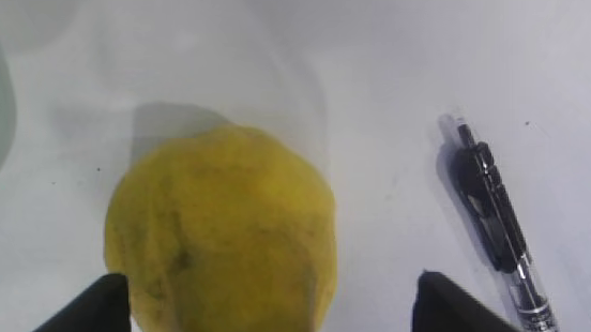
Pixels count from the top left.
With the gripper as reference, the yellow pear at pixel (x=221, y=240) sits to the left.
